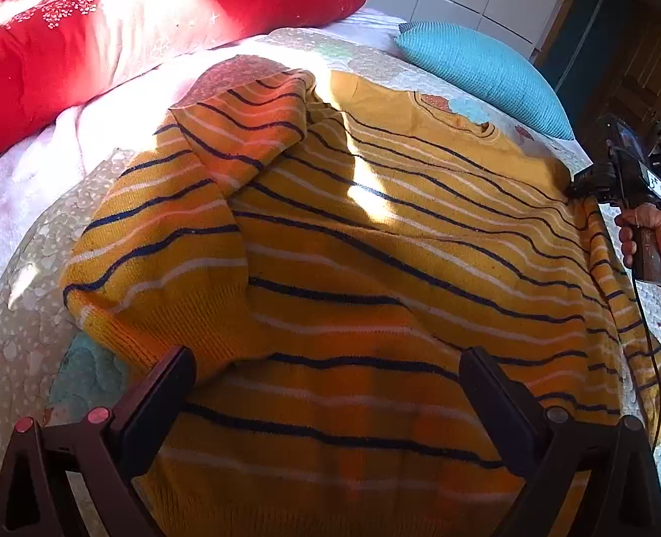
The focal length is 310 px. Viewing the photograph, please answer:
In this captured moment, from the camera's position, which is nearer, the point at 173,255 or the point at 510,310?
the point at 173,255

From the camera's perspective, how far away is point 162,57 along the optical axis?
0.297m

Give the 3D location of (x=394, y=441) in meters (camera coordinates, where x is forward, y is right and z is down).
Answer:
(0.126, 0.030, 0.080)

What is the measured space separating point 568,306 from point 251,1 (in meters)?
0.583

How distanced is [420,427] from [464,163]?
0.921ft

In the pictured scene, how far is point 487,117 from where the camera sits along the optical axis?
1.431 ft

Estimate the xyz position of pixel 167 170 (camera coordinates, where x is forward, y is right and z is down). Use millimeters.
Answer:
(176, -106, -63)

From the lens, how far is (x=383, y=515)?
0.346ft

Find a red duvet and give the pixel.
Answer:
(77,38)

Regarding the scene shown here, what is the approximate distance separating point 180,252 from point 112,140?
0.564ft

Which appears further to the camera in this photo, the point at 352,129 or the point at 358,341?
the point at 352,129

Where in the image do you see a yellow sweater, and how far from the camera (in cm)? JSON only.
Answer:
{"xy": [356, 271], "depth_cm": 17.9}

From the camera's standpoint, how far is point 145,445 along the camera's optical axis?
0.209 ft

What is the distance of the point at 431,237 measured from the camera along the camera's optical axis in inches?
8.80

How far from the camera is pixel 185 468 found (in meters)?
0.098

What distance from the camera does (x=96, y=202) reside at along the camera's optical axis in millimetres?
170

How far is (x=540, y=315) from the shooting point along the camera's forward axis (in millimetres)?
210

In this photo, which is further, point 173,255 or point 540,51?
point 540,51

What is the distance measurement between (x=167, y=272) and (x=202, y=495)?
103mm
